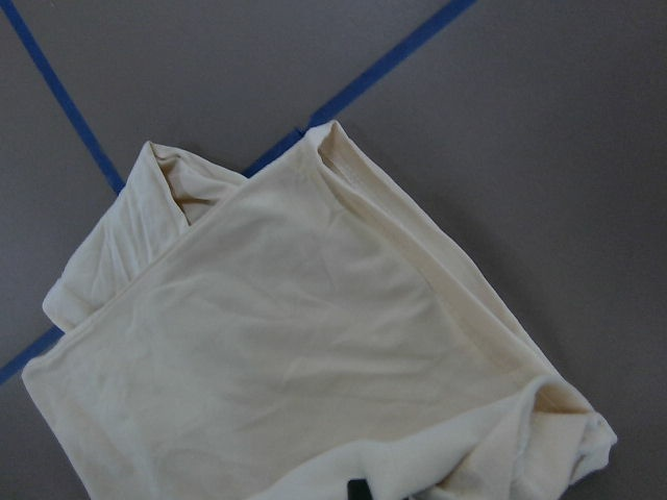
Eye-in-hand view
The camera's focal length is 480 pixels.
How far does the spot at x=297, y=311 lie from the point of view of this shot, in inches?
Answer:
11.7in
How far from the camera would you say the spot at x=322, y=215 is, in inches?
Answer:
11.5in
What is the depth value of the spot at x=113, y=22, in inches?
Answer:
13.3in
